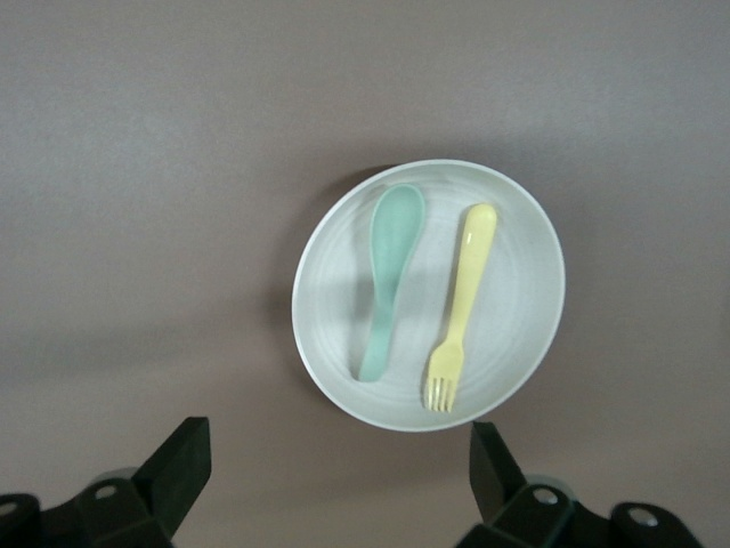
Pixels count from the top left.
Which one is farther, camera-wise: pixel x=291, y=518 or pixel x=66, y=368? pixel x=291, y=518
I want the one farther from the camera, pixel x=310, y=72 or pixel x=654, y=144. pixel x=654, y=144
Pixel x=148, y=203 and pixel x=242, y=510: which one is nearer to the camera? pixel x=148, y=203
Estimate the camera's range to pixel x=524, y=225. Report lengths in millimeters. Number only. 320
